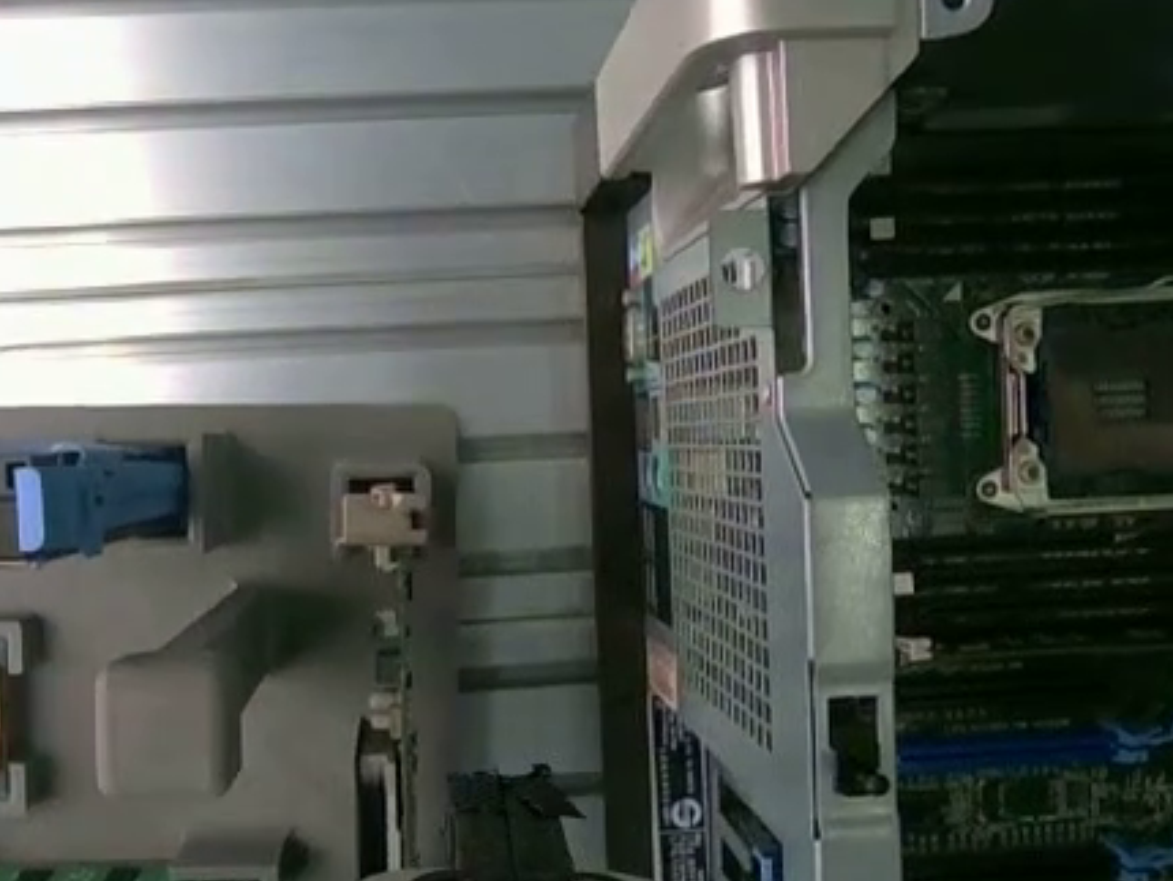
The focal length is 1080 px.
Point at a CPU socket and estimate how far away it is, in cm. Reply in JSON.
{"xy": [1125, 391], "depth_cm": 35.9}
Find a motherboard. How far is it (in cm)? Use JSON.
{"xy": [1089, 328], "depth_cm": 35.8}
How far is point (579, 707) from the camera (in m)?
0.379
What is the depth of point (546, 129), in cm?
37.2
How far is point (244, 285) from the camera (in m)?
0.372
